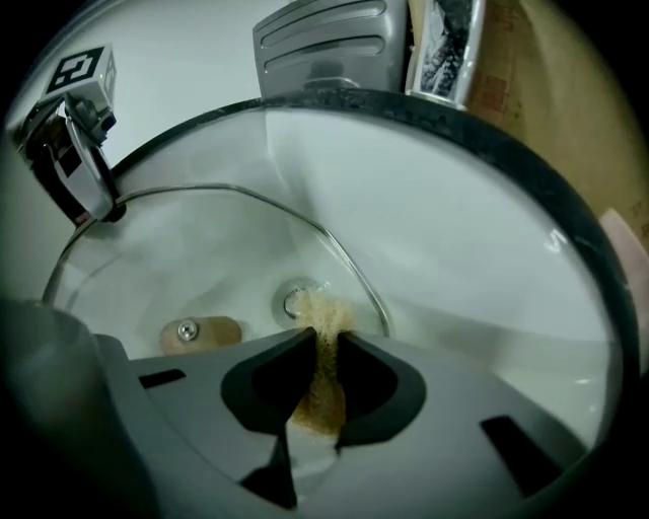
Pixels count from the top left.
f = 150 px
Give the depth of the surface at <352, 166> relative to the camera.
107 millimetres
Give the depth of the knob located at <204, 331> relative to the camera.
98 millimetres
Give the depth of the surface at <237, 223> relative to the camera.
179 millimetres
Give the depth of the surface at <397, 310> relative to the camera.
132 millimetres
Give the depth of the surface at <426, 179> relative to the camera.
70 millimetres
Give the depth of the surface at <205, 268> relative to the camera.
152 millimetres
